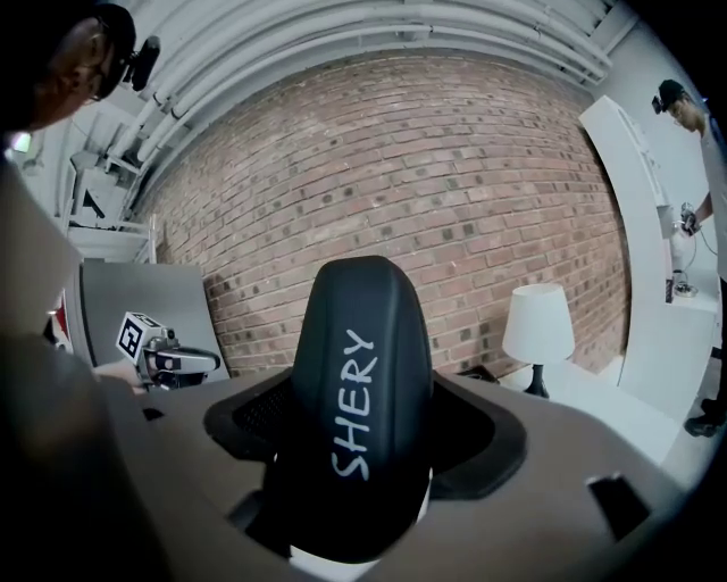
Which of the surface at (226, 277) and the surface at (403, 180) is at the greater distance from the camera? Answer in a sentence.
Between the surface at (226, 277) and the surface at (403, 180), the object deeper in the scene is the surface at (226, 277).
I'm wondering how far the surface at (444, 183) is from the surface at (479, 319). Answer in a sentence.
The straight-line distance between the surface at (479, 319) and the surface at (444, 183) is 50.9 cm.
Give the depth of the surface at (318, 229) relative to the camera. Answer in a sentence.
The surface at (318, 229) is at a depth of 59.1 cm.
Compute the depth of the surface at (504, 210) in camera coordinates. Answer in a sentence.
Judging by eye, the surface at (504, 210) is 50.5 cm from the camera.
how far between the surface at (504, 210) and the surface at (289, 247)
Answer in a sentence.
The surface at (504, 210) and the surface at (289, 247) are 83.4 cm apart.
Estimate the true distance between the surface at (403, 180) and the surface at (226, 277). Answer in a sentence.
The direct distance between the surface at (403, 180) and the surface at (226, 277) works out to 84.6 cm.
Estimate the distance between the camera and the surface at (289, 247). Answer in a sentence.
The surface at (289, 247) lies at roughly 60.9 cm from the camera.
